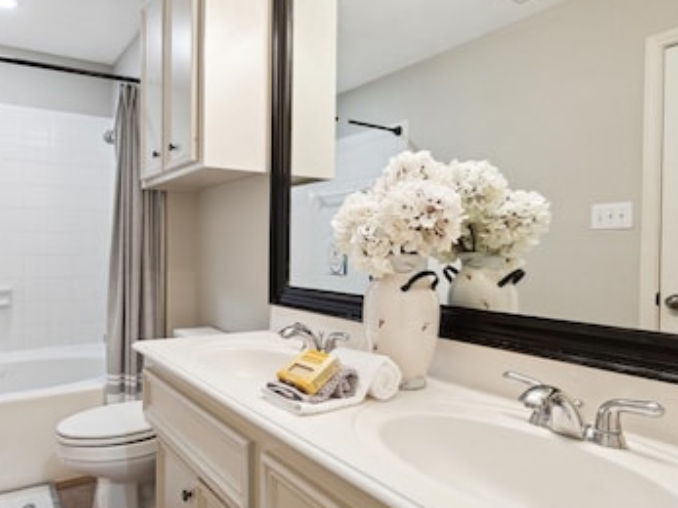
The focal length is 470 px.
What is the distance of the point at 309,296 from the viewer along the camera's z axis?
5.14 feet

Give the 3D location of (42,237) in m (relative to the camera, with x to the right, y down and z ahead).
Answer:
(-1.97, -0.11, 2.75)

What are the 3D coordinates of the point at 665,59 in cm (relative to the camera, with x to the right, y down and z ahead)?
(52, -32, 94)

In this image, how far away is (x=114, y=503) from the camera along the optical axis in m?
1.68

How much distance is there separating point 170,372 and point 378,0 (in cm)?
124

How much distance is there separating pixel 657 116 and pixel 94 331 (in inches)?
122

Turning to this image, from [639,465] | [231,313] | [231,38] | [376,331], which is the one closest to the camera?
[639,465]

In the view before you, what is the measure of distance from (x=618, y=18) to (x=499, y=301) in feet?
1.84

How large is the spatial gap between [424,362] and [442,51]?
0.75m

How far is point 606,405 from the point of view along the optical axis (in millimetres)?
833

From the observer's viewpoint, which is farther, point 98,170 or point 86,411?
point 98,170

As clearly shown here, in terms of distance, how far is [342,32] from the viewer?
1542 millimetres

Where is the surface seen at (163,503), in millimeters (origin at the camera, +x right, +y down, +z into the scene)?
(-559, 786, 1367)

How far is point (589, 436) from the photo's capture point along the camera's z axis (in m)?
0.84

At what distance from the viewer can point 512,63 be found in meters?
1.13

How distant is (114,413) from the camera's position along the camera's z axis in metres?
1.84

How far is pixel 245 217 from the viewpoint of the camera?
1960 millimetres

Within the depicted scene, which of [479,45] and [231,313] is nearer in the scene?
[479,45]

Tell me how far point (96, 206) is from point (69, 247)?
1.13ft

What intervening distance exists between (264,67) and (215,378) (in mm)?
1199

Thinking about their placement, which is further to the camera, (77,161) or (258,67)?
(77,161)

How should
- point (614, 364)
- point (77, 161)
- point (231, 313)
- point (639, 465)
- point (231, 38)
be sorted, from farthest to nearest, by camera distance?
point (77, 161), point (231, 313), point (231, 38), point (614, 364), point (639, 465)

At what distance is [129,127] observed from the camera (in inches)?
88.0
